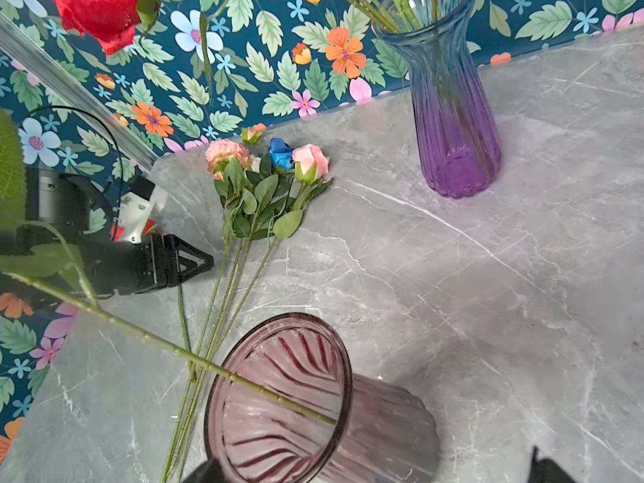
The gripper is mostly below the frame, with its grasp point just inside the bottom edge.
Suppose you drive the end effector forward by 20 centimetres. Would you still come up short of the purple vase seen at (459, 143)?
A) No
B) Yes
B) Yes
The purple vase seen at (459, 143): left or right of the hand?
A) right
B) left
A) right
